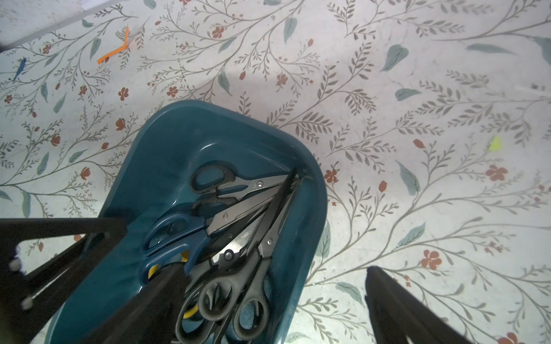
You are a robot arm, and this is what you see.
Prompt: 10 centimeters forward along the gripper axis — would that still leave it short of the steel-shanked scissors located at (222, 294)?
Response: no

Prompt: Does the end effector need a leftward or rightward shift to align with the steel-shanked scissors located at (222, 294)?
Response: left

